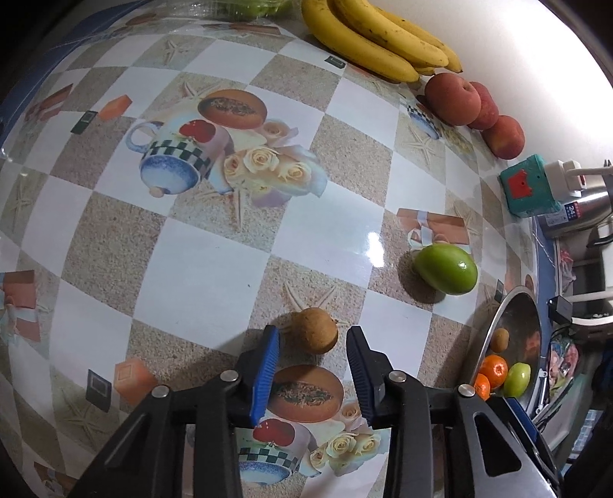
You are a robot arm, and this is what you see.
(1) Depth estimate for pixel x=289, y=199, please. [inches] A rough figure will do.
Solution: 6 inches
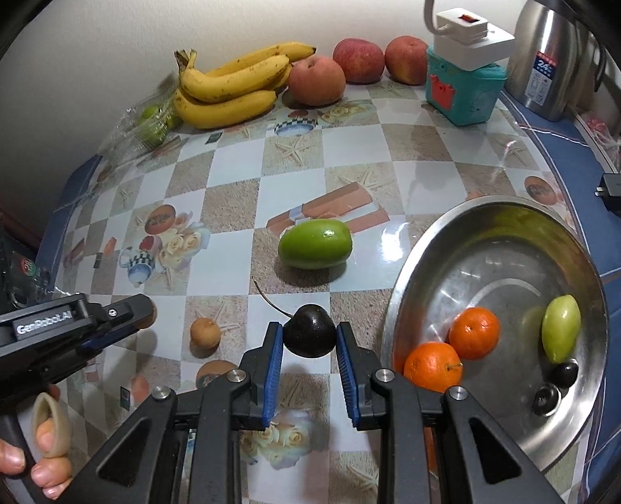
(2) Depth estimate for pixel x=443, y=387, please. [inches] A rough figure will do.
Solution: 4 inches
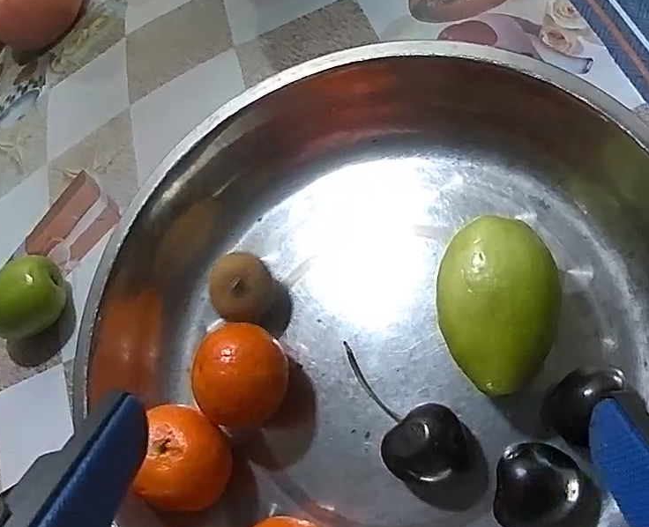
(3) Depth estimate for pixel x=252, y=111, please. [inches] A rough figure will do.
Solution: 8 inches
